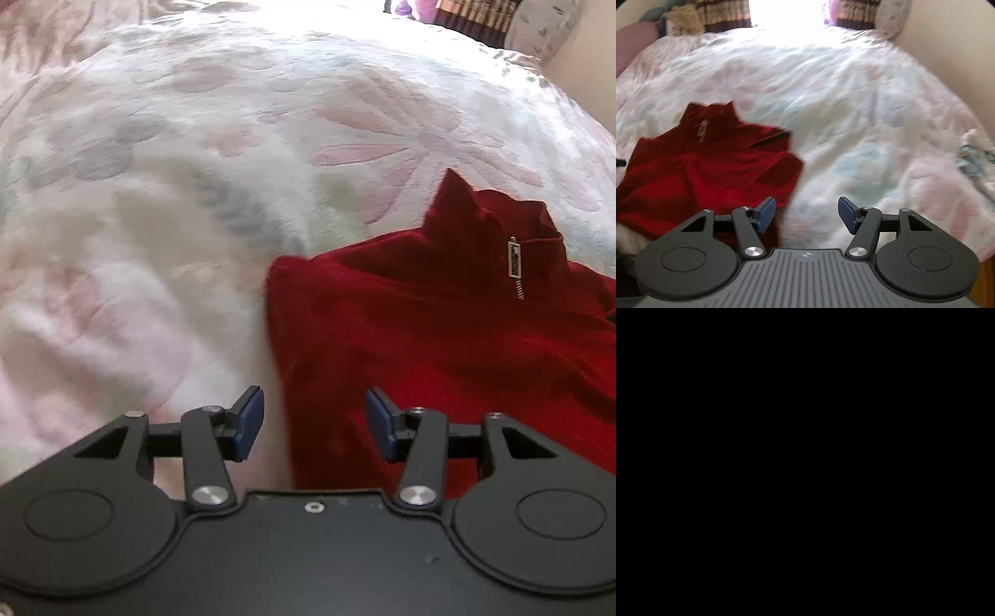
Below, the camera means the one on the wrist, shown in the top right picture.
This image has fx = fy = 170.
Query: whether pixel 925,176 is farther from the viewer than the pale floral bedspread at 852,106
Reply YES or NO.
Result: NO.
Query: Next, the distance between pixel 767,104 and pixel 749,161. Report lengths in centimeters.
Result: 19.8 centimeters.
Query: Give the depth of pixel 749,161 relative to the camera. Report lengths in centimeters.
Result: 32.5 centimeters.
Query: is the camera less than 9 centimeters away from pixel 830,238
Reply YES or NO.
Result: NO.
